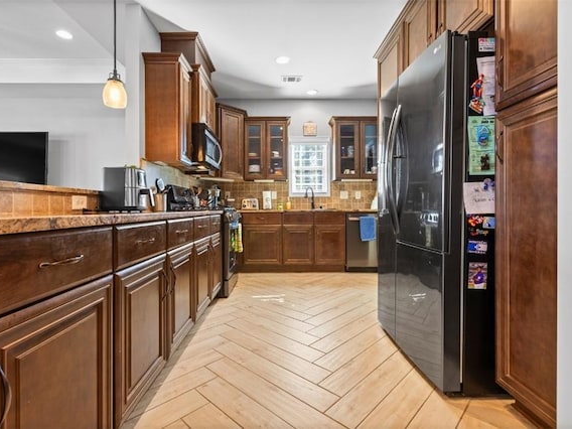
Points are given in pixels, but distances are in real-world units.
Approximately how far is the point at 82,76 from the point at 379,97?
3.48m

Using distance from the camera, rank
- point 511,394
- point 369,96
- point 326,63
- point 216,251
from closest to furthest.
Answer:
point 511,394 → point 216,251 → point 326,63 → point 369,96

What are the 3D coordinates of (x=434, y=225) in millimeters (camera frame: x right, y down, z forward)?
(737, 53, 1508)

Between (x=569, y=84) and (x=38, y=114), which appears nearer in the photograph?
(x=569, y=84)

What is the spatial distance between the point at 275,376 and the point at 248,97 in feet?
13.4

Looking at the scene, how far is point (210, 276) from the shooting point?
2576mm

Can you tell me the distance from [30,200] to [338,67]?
11.3 ft

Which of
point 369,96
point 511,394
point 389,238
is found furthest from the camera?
point 369,96

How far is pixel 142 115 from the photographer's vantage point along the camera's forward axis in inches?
98.5

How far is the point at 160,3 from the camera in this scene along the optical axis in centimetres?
240

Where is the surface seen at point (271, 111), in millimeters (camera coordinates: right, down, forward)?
(-237, -1642, 4741)

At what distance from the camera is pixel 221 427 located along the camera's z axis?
47.8 inches

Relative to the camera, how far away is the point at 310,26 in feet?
9.24

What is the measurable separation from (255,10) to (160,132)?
4.32 ft

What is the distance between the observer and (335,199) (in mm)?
4797

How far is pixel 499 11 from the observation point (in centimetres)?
135

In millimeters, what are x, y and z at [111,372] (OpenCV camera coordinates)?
(-606, 546, 1016)

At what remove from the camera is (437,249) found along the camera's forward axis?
1491 millimetres

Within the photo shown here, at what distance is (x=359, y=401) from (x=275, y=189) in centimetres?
361

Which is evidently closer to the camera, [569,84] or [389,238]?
[569,84]

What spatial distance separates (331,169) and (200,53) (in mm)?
2504

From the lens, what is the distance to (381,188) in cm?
221

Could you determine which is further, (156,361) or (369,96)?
(369,96)
